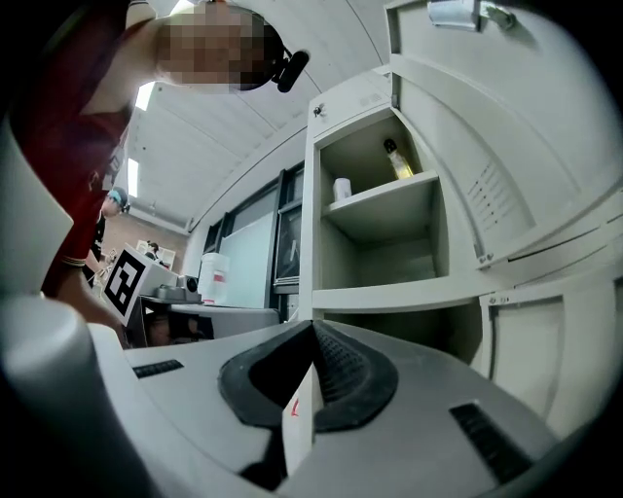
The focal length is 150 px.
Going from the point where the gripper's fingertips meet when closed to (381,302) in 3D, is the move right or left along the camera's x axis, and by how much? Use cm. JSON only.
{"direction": "right", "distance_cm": 10.0}

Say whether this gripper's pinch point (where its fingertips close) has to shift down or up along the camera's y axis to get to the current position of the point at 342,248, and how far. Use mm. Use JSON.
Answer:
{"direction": "up", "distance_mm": 50}

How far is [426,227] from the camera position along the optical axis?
17.34 inches

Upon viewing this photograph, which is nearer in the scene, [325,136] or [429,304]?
[429,304]

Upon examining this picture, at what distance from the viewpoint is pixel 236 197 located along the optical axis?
8.099ft

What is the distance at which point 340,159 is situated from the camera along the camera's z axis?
0.450m

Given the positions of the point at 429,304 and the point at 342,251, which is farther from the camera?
the point at 342,251

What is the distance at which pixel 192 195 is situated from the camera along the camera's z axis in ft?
8.807

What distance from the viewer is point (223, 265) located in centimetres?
130.0

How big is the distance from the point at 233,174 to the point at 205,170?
1.848 ft

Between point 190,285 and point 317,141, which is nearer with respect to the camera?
point 190,285

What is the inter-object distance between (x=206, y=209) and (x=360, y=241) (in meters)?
3.504

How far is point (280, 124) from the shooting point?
154.8 cm

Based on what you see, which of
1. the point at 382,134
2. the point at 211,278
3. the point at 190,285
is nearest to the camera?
the point at 190,285

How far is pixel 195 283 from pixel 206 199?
3.733 metres

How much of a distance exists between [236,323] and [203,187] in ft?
11.417

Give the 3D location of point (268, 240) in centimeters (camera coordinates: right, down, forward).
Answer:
(-52.1, -7.9, 168.0)

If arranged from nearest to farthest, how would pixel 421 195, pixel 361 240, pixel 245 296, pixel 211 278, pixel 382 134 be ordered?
pixel 421 195
pixel 382 134
pixel 361 240
pixel 211 278
pixel 245 296

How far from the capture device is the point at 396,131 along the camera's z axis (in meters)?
0.337

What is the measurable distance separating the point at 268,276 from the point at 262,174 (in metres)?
1.539

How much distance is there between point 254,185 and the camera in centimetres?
219.4

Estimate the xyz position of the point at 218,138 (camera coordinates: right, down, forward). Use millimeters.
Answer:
(-1358, -1577, 1613)

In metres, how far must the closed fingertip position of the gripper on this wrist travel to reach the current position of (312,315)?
0.144

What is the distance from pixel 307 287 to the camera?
0.844ft

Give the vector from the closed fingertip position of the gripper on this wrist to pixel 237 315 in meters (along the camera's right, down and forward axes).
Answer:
(-0.060, 0.008, 0.009)

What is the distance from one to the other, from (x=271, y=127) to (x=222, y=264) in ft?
5.927

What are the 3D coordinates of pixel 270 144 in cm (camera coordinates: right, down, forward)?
(-57.0, -138.9, 169.6)
